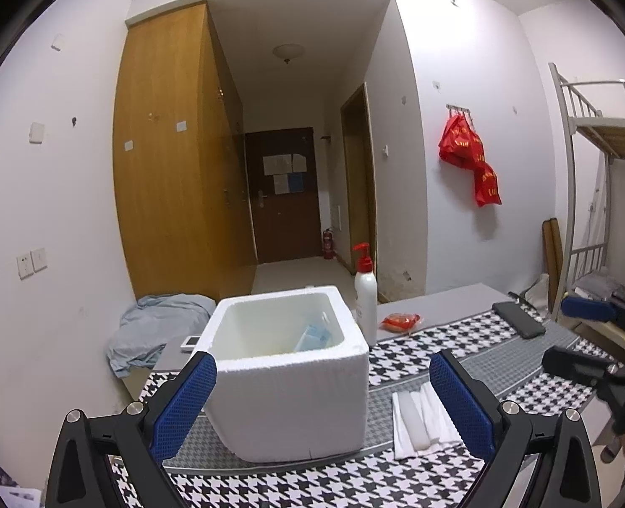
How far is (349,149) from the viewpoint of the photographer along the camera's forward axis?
275.7 centimetres

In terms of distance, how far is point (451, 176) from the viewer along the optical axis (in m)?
1.38

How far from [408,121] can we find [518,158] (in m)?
0.96

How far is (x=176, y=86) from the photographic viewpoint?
3.705 ft

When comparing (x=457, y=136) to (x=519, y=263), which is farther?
(x=519, y=263)

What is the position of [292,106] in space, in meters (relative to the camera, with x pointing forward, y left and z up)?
(3.565, 0.330, 2.325)

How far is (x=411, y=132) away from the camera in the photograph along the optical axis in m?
1.43

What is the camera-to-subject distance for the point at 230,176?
229.3 cm

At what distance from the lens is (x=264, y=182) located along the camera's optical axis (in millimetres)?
3796

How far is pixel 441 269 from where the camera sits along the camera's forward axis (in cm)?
151.4

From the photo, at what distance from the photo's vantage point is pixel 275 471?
8.97 inches

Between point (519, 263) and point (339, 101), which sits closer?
point (519, 263)

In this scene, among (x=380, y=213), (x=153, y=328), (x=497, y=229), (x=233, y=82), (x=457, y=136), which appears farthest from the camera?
(x=233, y=82)

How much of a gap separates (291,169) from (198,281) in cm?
281.1

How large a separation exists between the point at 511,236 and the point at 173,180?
7.656 feet

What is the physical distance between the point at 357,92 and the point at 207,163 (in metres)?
1.59

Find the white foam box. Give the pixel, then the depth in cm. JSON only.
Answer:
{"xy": [289, 370], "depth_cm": 20.6}

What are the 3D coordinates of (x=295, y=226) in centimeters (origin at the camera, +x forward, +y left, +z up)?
(400.7, 26.1, 42.2)
